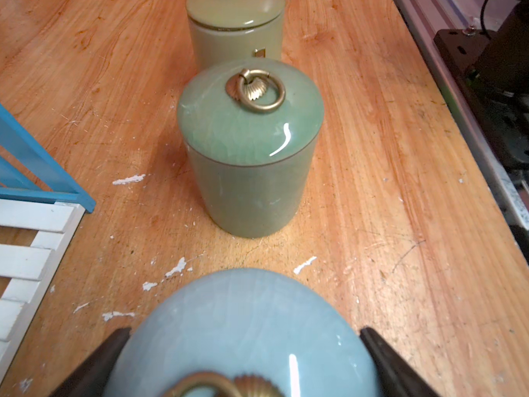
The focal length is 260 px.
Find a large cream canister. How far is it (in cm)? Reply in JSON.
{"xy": [234, 5], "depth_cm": 19.0}
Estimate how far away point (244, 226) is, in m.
0.174
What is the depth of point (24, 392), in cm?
14.5
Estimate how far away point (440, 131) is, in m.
0.239
